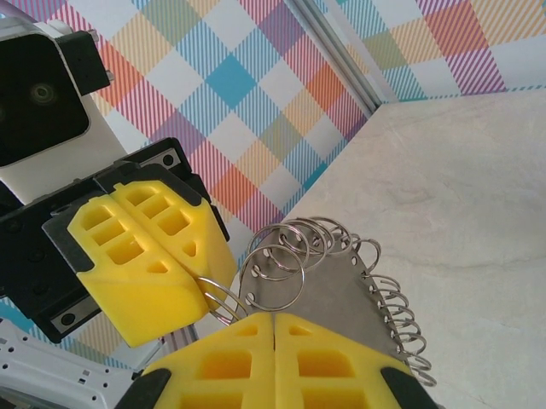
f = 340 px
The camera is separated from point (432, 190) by 534 millimeters.
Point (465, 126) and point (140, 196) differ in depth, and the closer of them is point (140, 196).
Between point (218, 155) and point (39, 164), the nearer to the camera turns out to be point (39, 164).
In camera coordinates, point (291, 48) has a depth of 790 millimeters.
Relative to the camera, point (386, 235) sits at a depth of 537 millimeters.
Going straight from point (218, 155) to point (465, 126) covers 496 millimeters.
